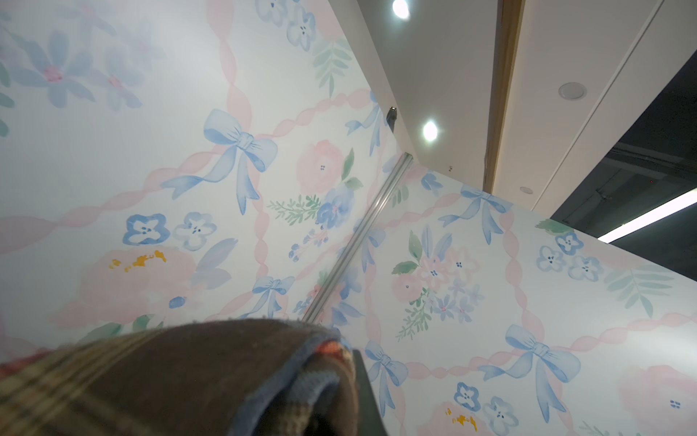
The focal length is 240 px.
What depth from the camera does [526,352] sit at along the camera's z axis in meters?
0.597

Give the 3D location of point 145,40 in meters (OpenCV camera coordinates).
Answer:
(-0.241, -0.210, 0.297)

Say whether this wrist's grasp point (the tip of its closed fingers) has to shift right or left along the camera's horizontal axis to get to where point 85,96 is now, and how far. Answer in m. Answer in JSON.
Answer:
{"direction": "left", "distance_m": 0.298}

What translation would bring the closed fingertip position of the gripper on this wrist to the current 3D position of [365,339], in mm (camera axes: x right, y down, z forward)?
(74, 302, 701)

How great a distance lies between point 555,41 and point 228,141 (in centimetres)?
177.8

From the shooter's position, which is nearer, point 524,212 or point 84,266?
point 84,266

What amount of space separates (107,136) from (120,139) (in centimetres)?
1.2

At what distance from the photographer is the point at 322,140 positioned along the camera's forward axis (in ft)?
1.897

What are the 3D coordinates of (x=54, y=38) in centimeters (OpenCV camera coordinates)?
(-29.6, -17.8, 25.0)

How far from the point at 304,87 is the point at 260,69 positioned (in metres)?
0.097

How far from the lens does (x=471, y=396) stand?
627 millimetres

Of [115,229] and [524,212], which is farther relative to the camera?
[524,212]

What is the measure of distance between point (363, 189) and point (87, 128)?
0.625m

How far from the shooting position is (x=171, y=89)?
336mm

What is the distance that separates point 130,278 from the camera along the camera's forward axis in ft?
1.325

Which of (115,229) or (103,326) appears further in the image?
(103,326)

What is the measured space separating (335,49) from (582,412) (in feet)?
2.936

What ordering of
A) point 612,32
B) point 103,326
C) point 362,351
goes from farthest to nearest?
1. point 612,32
2. point 362,351
3. point 103,326

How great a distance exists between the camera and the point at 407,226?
821 millimetres

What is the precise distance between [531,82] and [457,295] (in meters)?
1.604

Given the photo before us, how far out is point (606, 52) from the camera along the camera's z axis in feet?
4.102

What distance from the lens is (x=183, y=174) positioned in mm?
394

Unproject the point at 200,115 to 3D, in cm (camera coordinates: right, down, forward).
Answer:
(-22.1, -15.6, 37.6)

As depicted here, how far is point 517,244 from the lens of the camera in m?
0.659

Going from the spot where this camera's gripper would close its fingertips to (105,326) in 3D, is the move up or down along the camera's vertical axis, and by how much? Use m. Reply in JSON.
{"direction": "down", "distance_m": 0.109}

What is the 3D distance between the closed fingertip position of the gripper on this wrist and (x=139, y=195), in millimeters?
414

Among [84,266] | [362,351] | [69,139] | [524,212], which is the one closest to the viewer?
[69,139]
